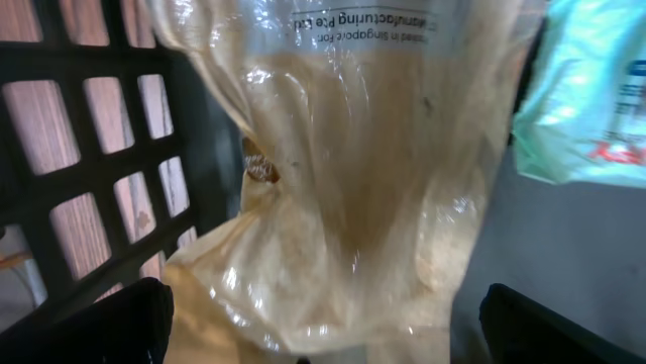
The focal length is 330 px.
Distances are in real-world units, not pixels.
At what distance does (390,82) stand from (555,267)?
132 mm

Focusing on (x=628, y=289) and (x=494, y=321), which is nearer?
(x=494, y=321)

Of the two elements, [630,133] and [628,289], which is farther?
[628,289]

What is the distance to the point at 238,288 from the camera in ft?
0.42

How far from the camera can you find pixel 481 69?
0.11 metres

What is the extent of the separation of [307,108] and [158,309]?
0.238ft

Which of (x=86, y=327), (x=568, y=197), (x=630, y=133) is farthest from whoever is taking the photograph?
(x=568, y=197)

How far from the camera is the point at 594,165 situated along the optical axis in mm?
118

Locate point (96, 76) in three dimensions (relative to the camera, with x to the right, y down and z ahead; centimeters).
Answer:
(-7.6, -3.5, 10.8)

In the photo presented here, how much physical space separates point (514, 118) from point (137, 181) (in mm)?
150

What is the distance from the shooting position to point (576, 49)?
0.373 feet

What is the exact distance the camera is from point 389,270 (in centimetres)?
12.6

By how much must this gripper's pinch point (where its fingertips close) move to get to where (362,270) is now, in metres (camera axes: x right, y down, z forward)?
(0.015, -0.001, 0.026)

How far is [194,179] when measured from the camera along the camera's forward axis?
15.6 centimetres

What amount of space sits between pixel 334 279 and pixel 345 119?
6.0cm

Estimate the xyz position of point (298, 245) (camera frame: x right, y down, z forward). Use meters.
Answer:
(-0.010, 0.024, 0.127)

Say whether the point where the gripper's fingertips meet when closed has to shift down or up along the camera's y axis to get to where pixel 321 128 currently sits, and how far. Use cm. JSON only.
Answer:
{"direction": "up", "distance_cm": 5.0}

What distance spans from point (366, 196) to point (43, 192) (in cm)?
9.7

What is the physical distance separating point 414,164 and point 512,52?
0.05 meters

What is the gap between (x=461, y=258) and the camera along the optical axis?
0.14 m

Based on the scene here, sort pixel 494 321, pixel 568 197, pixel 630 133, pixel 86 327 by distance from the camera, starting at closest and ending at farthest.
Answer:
1. pixel 86 327
2. pixel 494 321
3. pixel 630 133
4. pixel 568 197

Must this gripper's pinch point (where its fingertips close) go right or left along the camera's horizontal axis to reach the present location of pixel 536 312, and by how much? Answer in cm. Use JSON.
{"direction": "right", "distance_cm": 4.9}

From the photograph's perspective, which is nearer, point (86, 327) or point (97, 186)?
point (86, 327)

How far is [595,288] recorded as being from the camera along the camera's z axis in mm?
159

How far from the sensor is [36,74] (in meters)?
0.09

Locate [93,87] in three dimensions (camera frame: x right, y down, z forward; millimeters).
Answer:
(-76, -31, 107)

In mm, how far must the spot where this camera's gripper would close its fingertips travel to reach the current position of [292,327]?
41
